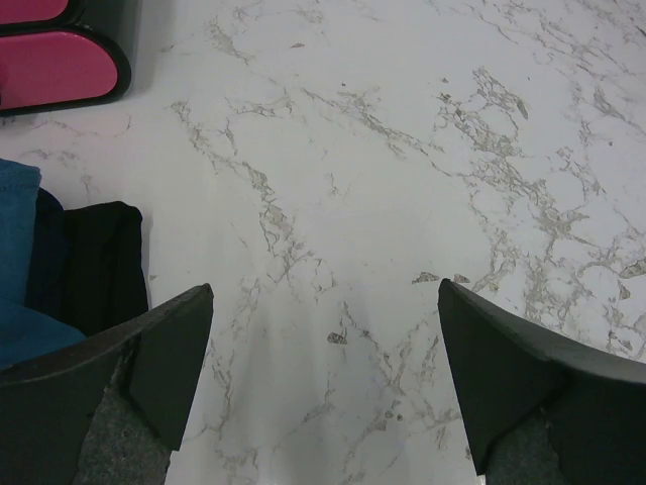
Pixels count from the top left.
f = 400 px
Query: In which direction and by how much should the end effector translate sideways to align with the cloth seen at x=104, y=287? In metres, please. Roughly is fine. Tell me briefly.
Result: Looks like 0.11 m left.
